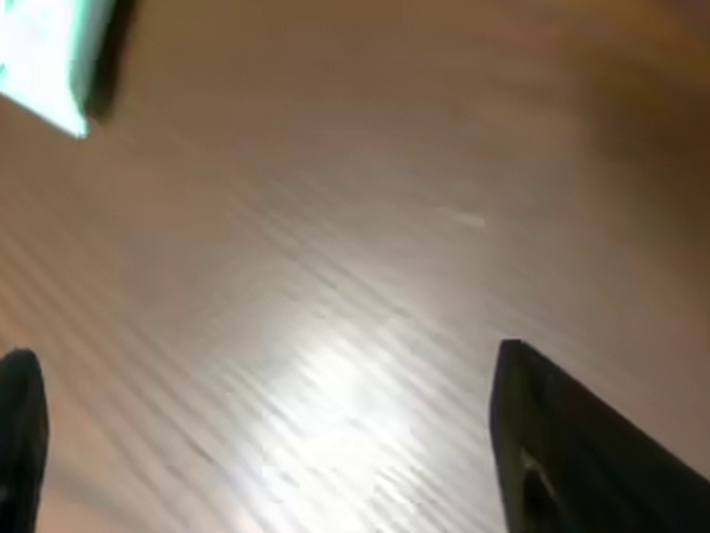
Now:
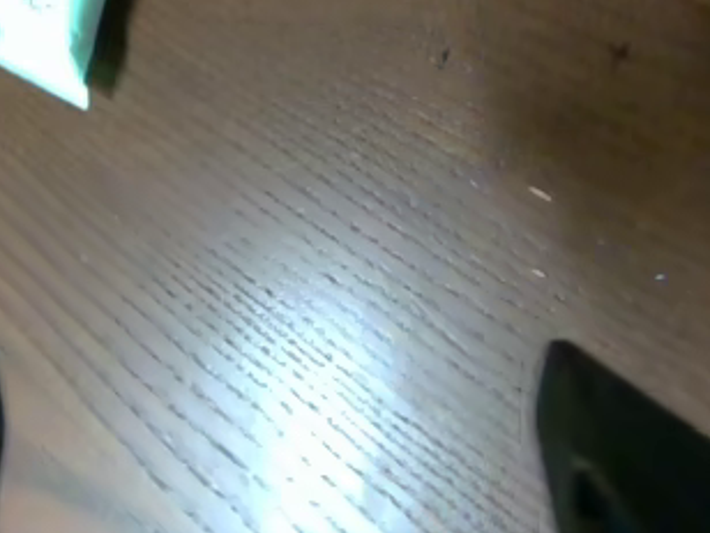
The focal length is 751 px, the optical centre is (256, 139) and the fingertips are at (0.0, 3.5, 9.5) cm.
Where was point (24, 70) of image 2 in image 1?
[29, 102]
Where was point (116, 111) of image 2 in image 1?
[110, 140]
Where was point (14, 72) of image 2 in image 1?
[22, 103]
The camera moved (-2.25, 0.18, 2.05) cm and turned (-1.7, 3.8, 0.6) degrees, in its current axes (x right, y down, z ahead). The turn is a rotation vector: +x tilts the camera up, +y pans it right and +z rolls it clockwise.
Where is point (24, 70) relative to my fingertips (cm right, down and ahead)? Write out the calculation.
In image 1: (29, 102)
Lens distortion: small
With the camera's turn undone = (29, 102) rotated by (1.7, -3.8, -0.6) degrees = (-28, 81)
Disparity in x = -28 − 24 = -52 px
Pixels from centre = -28 − 256 = -284 px
Depth = (focal length × move right − pixels from centre × move ahead) / disparity = (751 × (-2.25) − (-284) × 2.05) / (-52) = (-1689.75 − (-582.2)) / (-52) = -1107.55 / (-52) = 21.3 cm
Right of the camera = (x − centre x) × depth / focal length = (24 − 256) × 21.3 / 751 = -6.6 cm
Down from the camera = (y − centre y) × depth / focal length = (70 − 139) × 21.3 / 751 = -2.0 cm
Offset = (right, down, depth) − fingertips = (-6.6, -2.0, 21.3) − (0.0, 3.5, 9.5) = (-6.6, -5.5, 11.8) cm
Between the fingers? no
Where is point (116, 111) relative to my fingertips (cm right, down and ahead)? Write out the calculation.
In image 1: (110, 140)
Lens distortion: small
With the camera's turn undone = (110, 140) rotated by (1.7, -3.8, -0.6) degrees = (57, 119)
Disparity in x = 57 − 116 = -59 px
Pixels from centre = 57 − 256 = -199 px
Depth = (focal length × move right − pixels from centre × move ahead) / disparity = (751 × (-2.25) − (-199) × 2.05) / (-59) = (-1689.75 − (-407.95)) / (-59) = -1281.8 / (-59) = 21.7 cm
Right of the camera = (x − centre x) × depth / focal length = (116 − 256) × 21.7 / 751 = -4.0 cm
Down from the camera = (y − centre y) × depth / focal length = (111 − 139) × 21.7 / 751 = -0.8 cm
Offset = (right, down, depth) − fingertips = (-4.0, -0.8, 21.7) − (0.0, 3.5, 9.5) = (-4.0, -4.3, 12.2) cm
Between the fingers? no
